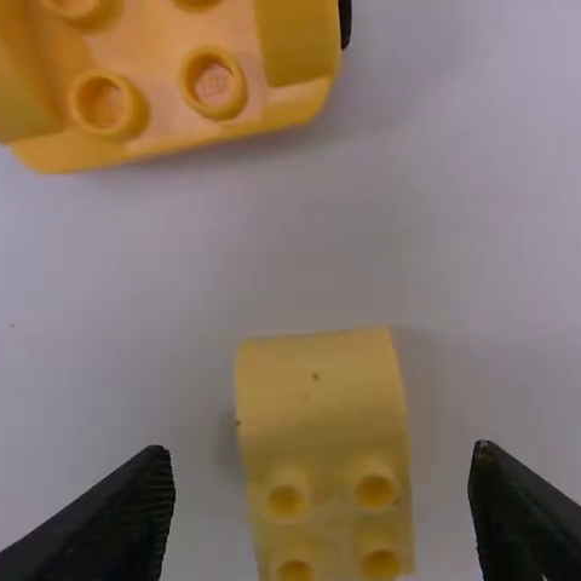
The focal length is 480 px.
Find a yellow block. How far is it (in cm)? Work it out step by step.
Pixel: (321, 408)
Edges: (245, 465), (408, 451)
Size in pixels = √((408 − 245)² + (465 − 451)²) = 164 px
Physical size ≈ 3.0 cm
Distance from the camera = focal length × physical size ÷ size in pixels = 480 × 3.0 ÷ 164 = 8.8 cm
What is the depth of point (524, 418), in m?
0.11
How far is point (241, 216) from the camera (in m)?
0.10
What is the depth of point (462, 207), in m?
0.10
